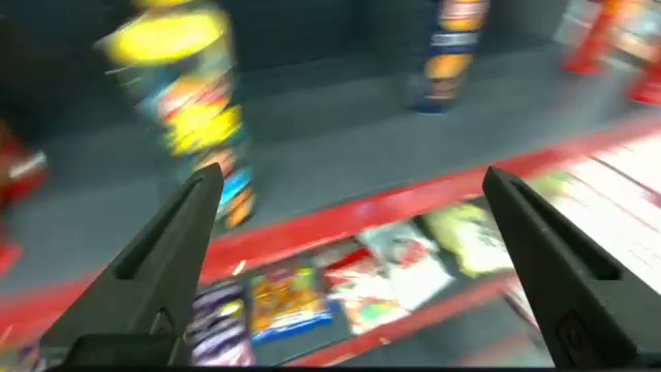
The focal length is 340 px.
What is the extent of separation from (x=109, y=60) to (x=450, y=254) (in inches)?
31.34

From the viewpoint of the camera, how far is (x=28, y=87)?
0.47 meters

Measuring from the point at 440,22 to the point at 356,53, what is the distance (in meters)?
0.18

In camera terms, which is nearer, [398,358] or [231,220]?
[231,220]

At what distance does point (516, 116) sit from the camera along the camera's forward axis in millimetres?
550

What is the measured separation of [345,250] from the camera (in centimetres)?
80.8

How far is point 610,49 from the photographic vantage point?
63.6 cm

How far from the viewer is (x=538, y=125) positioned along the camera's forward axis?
529 millimetres

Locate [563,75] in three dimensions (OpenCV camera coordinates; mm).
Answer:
(457, -233, 669)

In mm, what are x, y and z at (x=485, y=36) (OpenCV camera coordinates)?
(320, -328, 706)

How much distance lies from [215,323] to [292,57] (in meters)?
0.54

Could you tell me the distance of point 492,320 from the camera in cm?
115.1

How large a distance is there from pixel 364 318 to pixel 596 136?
1.726ft

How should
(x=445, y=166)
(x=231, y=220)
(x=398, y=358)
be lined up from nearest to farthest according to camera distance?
(x=231, y=220), (x=445, y=166), (x=398, y=358)

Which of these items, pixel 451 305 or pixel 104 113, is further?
pixel 451 305

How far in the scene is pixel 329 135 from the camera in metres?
0.51

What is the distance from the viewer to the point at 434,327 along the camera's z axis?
1122 mm

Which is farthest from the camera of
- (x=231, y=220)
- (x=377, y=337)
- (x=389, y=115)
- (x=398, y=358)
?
(x=398, y=358)

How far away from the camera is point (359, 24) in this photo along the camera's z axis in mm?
583

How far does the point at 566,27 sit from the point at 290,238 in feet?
2.69

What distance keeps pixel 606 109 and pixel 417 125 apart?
0.33 metres

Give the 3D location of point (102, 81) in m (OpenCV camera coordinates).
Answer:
(-0.343, -0.168, 0.503)

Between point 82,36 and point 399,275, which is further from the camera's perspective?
point 399,275
